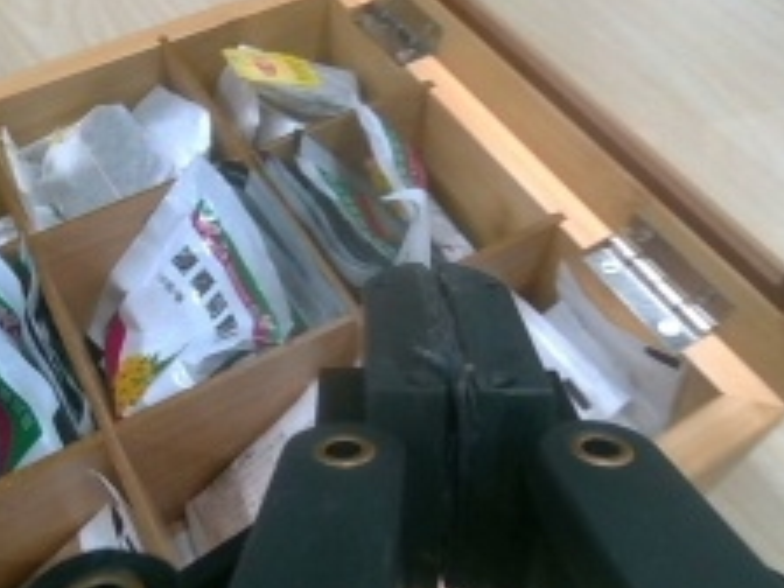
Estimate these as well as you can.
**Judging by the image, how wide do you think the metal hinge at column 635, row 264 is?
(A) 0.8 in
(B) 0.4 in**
(A)

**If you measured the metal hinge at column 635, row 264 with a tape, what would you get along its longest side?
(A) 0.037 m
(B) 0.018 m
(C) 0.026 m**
(A)

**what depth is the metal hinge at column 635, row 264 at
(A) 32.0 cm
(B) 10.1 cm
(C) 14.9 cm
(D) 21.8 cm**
(D)

